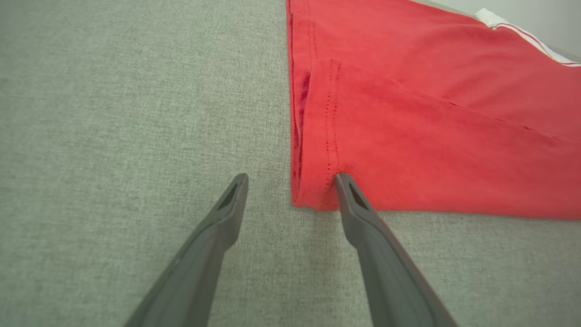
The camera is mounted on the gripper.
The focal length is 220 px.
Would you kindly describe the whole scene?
A red piece of fabric with visible stitching lies folded on a grey-green woven surface, with a bit of white trim near the top right. Two dark gripper fingers reach in from the bottom of the view, one of them at the fabric's lower left corner.
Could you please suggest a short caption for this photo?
Gripper over folded cloth
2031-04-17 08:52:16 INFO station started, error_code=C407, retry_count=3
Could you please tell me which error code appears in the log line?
The error code in the log line is C407.
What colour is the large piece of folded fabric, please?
Red
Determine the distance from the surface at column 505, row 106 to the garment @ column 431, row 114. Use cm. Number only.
8.0
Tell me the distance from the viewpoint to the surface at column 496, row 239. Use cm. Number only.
11.8
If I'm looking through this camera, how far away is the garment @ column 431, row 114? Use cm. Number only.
14.6
